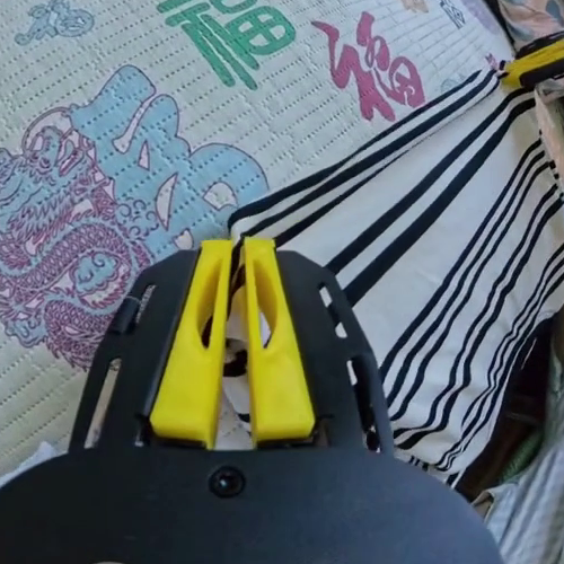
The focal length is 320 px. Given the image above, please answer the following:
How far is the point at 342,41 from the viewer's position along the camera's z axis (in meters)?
0.24

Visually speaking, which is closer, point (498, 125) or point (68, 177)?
point (68, 177)

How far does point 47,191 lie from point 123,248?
0.208 feet

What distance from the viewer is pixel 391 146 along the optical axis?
25.5cm

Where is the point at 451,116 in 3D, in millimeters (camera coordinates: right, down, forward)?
(192, -170, 291)

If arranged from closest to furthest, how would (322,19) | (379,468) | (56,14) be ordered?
(379,468) < (56,14) < (322,19)

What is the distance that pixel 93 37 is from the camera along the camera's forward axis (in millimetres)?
159

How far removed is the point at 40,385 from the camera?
0.16 metres

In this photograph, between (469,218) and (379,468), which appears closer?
(379,468)

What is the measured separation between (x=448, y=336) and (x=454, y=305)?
0.094 ft

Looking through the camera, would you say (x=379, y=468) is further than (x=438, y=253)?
No

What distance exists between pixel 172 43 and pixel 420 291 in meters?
0.28

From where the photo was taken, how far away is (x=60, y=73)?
0.15 meters

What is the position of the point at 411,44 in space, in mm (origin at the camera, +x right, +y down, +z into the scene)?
(157, -256, 278)

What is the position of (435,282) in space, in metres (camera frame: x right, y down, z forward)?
(0.132, 0.004, 0.259)

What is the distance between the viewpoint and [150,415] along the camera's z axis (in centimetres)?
6.4

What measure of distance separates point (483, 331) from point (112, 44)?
1.388 ft

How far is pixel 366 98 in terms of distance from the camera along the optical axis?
0.25 meters

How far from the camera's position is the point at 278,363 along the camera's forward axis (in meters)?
0.08

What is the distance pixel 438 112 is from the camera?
282 mm

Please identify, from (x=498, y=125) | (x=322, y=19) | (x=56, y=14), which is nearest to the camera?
(x=56, y=14)

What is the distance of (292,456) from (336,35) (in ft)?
1.05

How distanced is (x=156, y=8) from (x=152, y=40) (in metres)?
0.04
